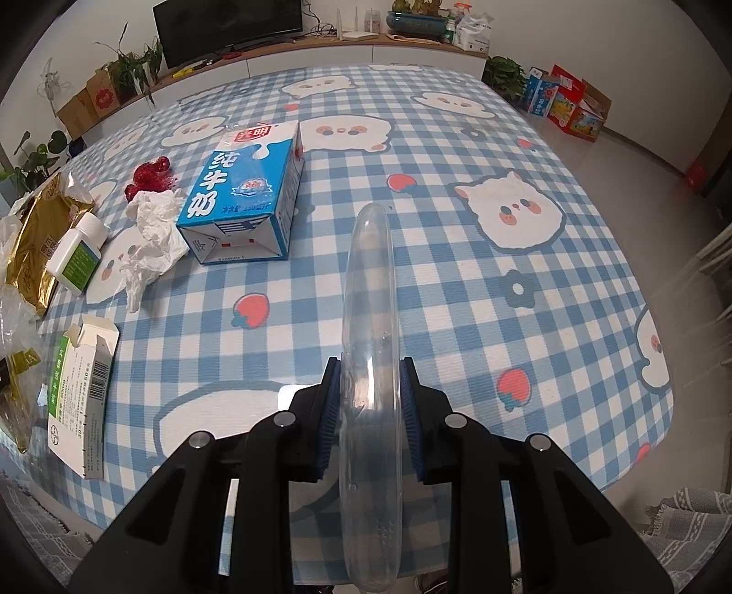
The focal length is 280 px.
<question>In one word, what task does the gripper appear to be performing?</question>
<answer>Grasping</answer>
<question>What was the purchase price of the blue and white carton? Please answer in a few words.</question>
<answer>The photo cannot show that.</answer>
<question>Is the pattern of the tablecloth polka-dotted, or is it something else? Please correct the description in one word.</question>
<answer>Checked</answer>
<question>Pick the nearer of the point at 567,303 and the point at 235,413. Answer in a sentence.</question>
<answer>That would be the point at 235,413.</answer>
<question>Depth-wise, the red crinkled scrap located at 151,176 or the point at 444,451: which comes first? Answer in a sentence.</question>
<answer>The nearer one is the point at 444,451.</answer>
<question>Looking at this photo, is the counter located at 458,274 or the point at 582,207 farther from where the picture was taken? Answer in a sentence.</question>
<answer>The more distant is the point at 582,207.</answer>
